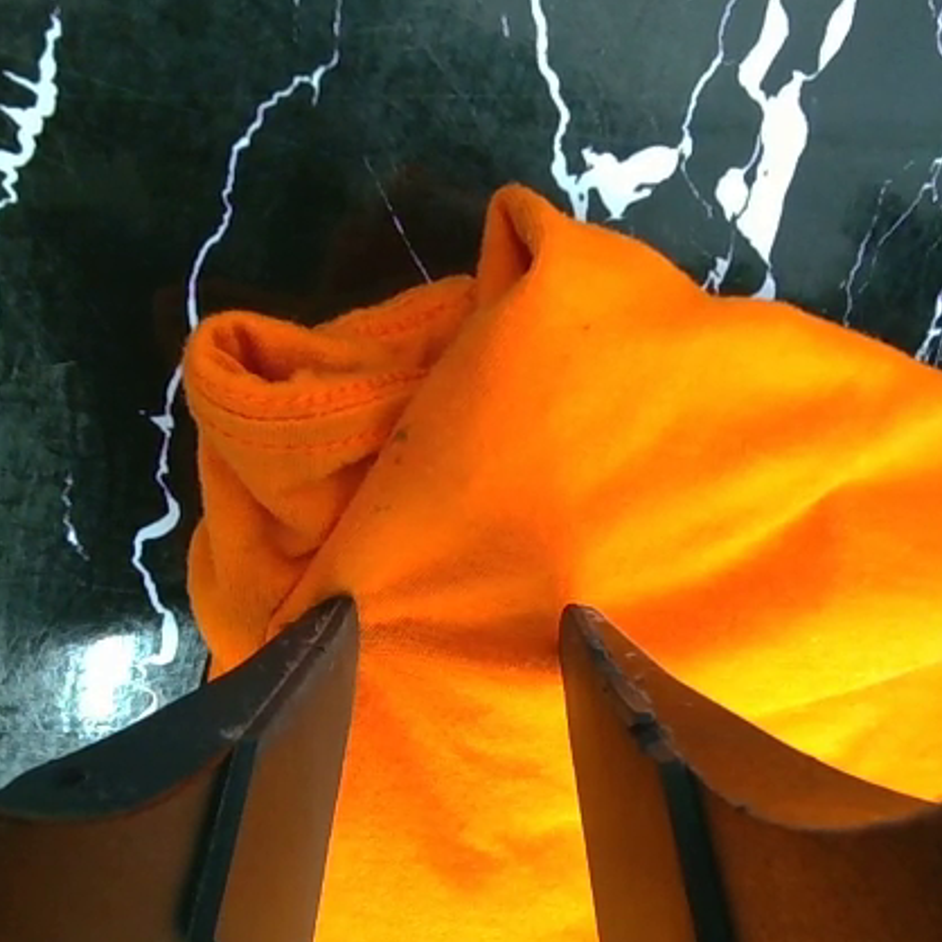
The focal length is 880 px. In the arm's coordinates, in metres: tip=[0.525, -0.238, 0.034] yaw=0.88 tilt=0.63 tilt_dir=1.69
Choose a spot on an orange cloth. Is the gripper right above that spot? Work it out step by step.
Orange cloth: at (843, 537)
Spot straight below the gripper: (451, 627)
Offset right in the image ≈ 0.075 m
Offset up in the image ≈ 0.007 m
Image right, in the arm's axes = (cos(yaw), sin(yaw)) = (cos(0.88), sin(0.88)) = (0.637, 0.771)
Image up, in the arm's axes = (-sin(yaw), cos(yaw)) = (-0.771, 0.637)
Move = offset right * image right + offset up * image up = 0.075 * (0.637, 0.771) + 0.007 * (-0.771, 0.637) = (0.042, 0.062) m
Goal = tip + move = (0.525, -0.238) + (0.042, 0.062) = (0.567, -0.176) m
Distance to move = sqrt(0.042^2 + 0.062^2) = 0.075 m
Lined up (within 0.02 m)? 0.075 >= 0.02, so no
